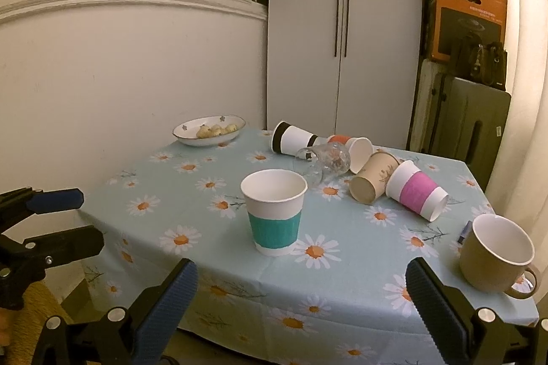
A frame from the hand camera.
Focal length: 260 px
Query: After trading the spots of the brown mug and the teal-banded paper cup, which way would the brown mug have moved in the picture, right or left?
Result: left
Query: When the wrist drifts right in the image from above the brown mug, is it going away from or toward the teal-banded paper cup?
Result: away from
